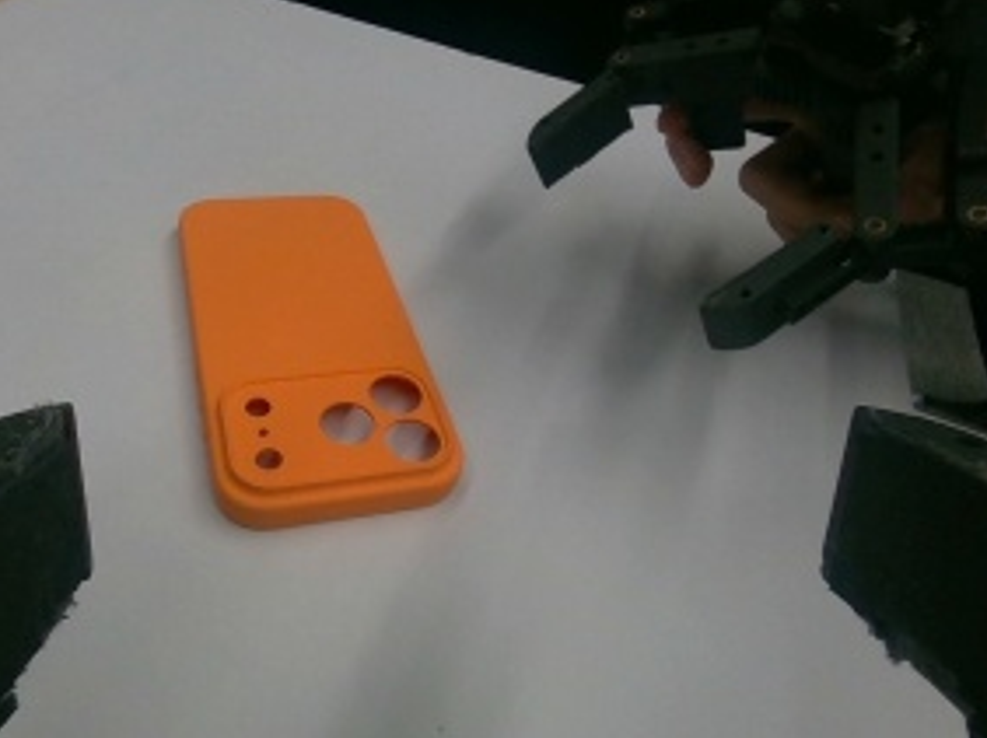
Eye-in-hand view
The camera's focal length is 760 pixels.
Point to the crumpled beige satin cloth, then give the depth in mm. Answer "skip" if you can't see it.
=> skip
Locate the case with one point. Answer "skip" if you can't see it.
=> x=320, y=358
